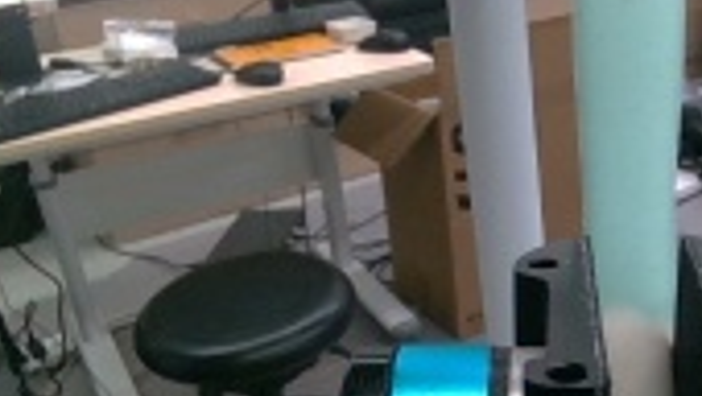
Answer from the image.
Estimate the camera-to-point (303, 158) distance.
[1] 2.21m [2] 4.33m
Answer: [1]
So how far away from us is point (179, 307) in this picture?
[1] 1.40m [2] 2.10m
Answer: [1]
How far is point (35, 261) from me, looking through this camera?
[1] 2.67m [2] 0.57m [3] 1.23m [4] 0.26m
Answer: [1]
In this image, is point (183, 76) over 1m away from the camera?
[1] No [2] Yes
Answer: [2]
